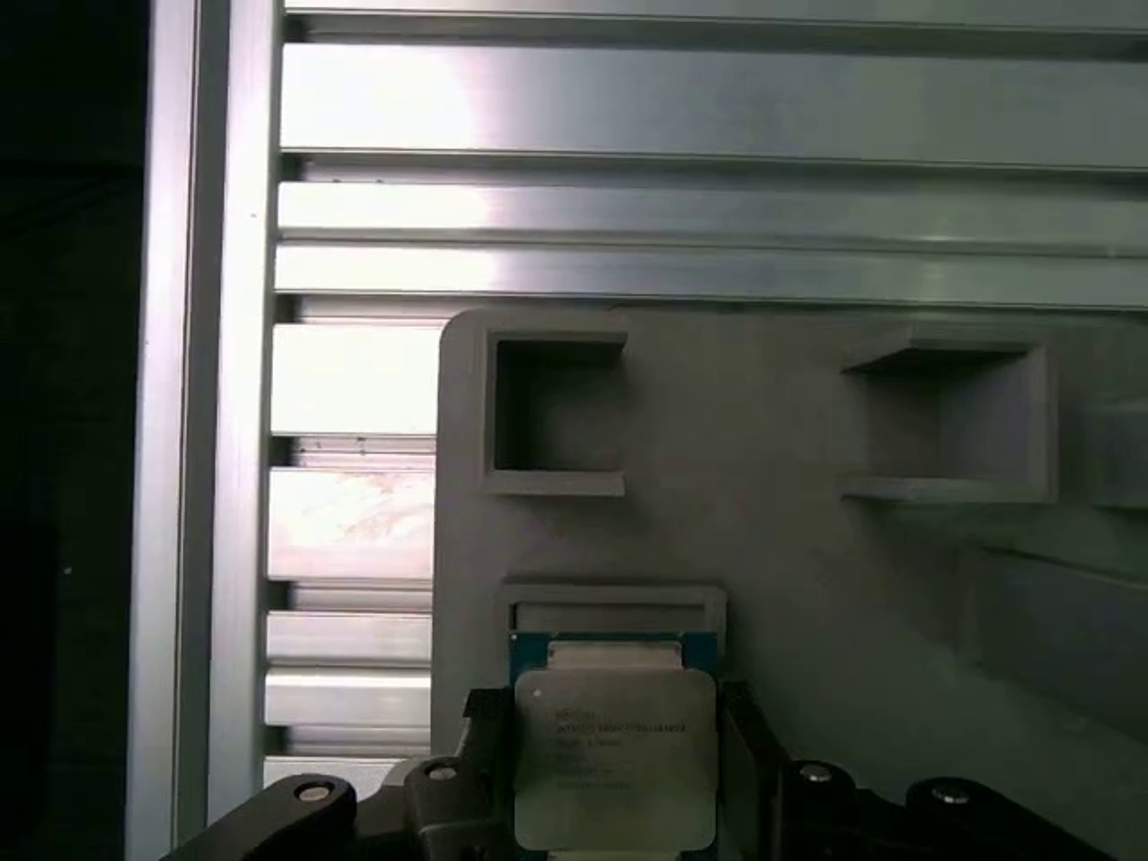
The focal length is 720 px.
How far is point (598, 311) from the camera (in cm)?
20.1
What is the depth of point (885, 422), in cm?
19.1
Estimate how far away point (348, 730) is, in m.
0.196
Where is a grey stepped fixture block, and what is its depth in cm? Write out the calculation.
Pixel: (958, 431)
Edge pixels: (865, 414), (1055, 414)
Apparent size = 1055 - 865 = 190 px
Actual size ≈ 4.7 cm
Distance = focal length × actual size / apparent size = 720 × 4.7 / 190 = 17.8 cm
